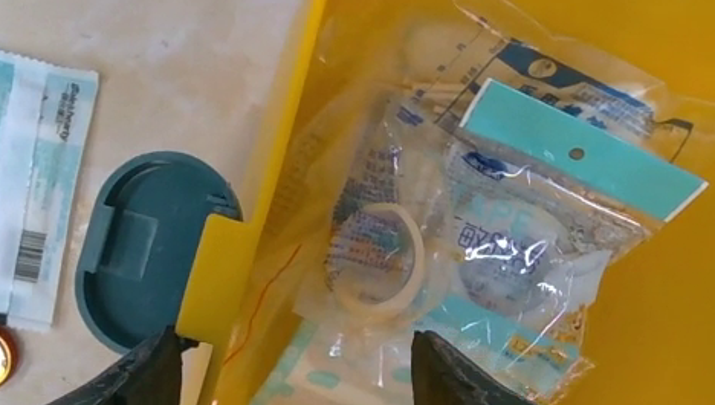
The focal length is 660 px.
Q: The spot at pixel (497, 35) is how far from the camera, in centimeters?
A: 20.4 centimeters or so.
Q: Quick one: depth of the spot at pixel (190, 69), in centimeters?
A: Its depth is about 25.7 centimeters.
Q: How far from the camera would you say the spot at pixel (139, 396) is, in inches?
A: Its depth is about 4.1 inches.
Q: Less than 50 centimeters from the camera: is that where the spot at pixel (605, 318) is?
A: yes
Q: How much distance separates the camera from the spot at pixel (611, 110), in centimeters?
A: About 21.8 centimeters.
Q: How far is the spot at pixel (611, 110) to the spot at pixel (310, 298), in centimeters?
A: Estimated: 11.3 centimeters.
